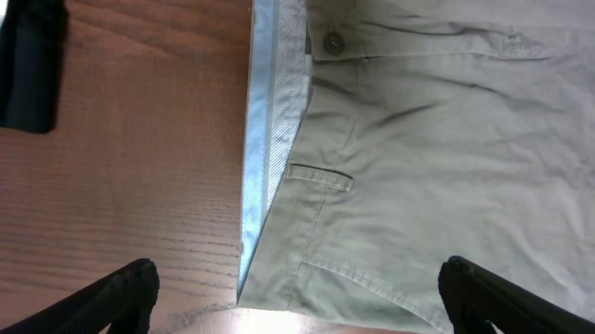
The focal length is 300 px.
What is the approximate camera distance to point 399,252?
0.753 ft

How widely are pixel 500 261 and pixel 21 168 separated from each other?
0.369 metres

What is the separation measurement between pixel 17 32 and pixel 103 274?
170mm

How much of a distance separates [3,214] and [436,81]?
34.1cm

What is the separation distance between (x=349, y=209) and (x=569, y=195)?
0.611 ft

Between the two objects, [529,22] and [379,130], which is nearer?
[379,130]

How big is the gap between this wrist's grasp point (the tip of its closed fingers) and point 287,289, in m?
0.143

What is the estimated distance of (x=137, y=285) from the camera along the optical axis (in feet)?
0.276

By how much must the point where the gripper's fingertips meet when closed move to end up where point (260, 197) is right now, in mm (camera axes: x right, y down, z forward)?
(-28, -12, 126)

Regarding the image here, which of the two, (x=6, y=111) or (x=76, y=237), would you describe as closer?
(x=6, y=111)

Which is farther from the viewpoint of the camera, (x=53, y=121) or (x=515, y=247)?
(x=515, y=247)

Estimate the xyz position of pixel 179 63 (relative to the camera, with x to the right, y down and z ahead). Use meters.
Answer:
(-0.089, -0.077, 0.222)

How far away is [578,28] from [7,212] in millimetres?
472

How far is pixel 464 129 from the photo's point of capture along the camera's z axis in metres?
0.241

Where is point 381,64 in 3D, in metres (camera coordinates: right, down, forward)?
(0.064, -0.081, 0.237)

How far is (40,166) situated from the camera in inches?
8.50

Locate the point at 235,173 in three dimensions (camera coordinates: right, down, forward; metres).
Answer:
(-0.049, 0.005, 0.230)

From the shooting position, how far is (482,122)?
24.2cm

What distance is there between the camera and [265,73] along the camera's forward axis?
229 mm

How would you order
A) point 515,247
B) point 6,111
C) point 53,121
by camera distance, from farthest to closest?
point 515,247, point 53,121, point 6,111

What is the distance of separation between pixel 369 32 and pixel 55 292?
30.9 cm

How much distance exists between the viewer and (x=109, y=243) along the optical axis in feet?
0.732

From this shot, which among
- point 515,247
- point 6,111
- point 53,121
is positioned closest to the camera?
point 6,111

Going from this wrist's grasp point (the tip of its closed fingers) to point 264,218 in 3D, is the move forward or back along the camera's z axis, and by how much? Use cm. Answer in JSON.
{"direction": "forward", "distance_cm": 12.4}

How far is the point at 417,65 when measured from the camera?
24.1 cm

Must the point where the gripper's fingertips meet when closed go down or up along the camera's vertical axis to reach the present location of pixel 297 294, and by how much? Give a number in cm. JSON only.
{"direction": "down", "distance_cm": 6.3}

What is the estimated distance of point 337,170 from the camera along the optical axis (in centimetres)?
22.3
